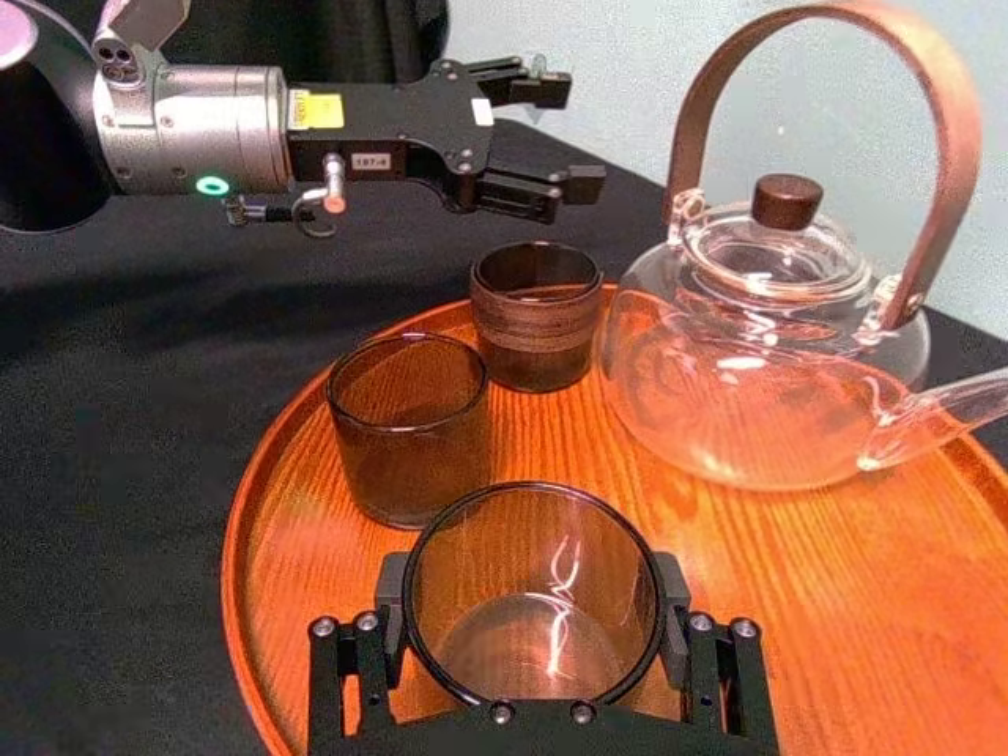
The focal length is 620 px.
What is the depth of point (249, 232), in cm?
53.4
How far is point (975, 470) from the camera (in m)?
0.28
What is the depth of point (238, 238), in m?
0.53
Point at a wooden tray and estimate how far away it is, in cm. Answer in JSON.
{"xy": [873, 578], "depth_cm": 24.3}
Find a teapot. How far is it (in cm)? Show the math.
Position in the image: (764, 363)
Opposite edges: (630, 266), (955, 230)
Size in pixels = sqrt((955 - 630)**2 + (266 - 230)**2) = 327 px
Physical size ~ 13.2 cm
Depth = focal length * physical size / size in pixels = 620 * 13.2 / 327 = 25.0 cm
